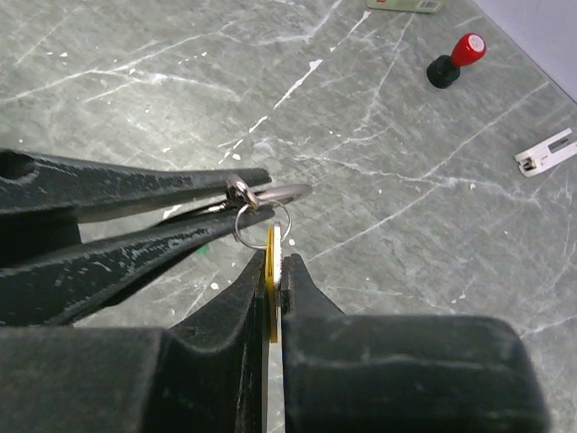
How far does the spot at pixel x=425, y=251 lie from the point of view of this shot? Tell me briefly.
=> In camera coordinates, the spot at pixel x=425, y=251 has a depth of 18.7 in.
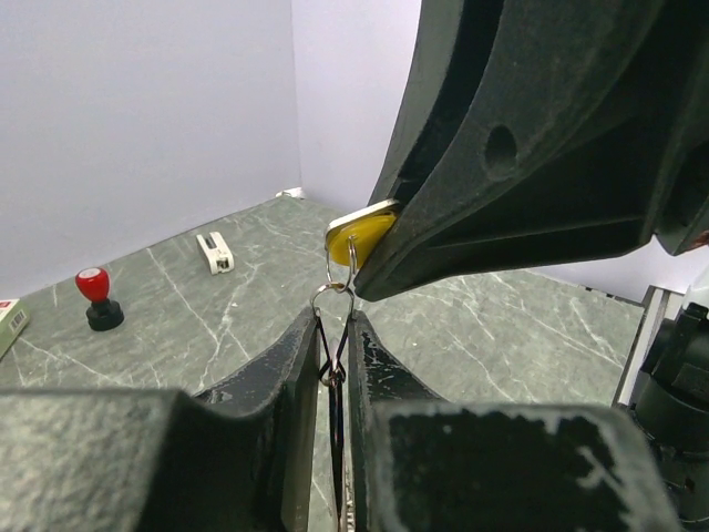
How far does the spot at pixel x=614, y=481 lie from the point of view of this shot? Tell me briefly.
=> In camera coordinates, the spot at pixel x=614, y=481 has a depth of 1.2 in.
